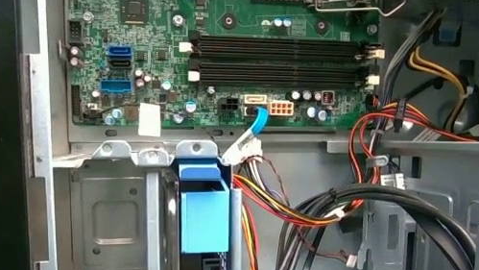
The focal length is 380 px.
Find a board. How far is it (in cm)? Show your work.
Position in the image: (121, 2)
Endpoints: (68, 33), (376, 38)
Span in pixels = √((376 - 68)² + (38 - 33)²) = 308 px
Real span ≈ 24.3 cm
Depth = focal length · real span / span in pixels = 380 · 24.3 / 308 = 30.0 cm
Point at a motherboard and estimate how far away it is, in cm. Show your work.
Position in the image: (208, 33)
Endpoints: (67, 36), (376, 36)
Span in pixels = 376 - 67 = 309 px
Real span ≈ 24.4 cm
Depth = focal length · real span / span in pixels = 380 · 24.4 / 309 = 30.0 cm
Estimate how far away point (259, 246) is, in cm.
33.1
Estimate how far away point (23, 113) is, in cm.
13.3
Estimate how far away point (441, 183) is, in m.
0.249
